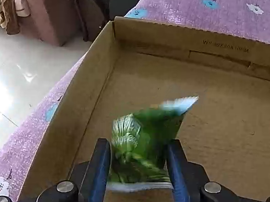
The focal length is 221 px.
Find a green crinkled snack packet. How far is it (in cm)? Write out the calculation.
Pixel: (146, 145)
Edge pixels: (151, 182), (154, 106)
Apparent span = √((154 - 151)² + (182 - 106)²) = 76 px
Physical span ≈ 3.8 cm
Distance = focal length · physical span / apparent span = 221 · 3.8 / 76 = 11.0 cm
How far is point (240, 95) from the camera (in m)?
0.18
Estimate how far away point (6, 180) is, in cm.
14.0
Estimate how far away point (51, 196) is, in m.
0.07
